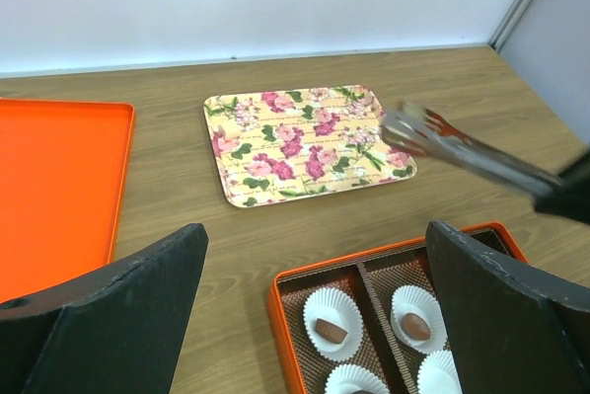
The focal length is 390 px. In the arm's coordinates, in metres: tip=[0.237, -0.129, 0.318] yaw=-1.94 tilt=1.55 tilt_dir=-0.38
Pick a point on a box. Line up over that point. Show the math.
Box: at (278, 302)
Spot straight below the gripper: (261, 390)
Gap right in the picture ≈ 0.009 m
Gap up in the picture ≈ 0.072 m
Picture right, in the arm's axes = (cos(yaw), sin(yaw)) = (cos(-1.94), sin(-1.94)) = (-0.361, -0.933)
Picture up, in the arm's axes = (-sin(yaw), cos(yaw)) = (0.933, -0.361)
Move = gap right · picture right + gap up · picture up = 0.009 · (-0.361, -0.933) + 0.072 · (0.933, -0.361) = (0.064, -0.034) m
Target = tip + move = (0.237, -0.129) + (0.064, -0.034) = (0.301, -0.163) m
Length of the move = √(0.064² + (-0.034)²) = 0.072 m
Lined up already (within 0.02 m)? 0.072 ≥ 0.02, so no
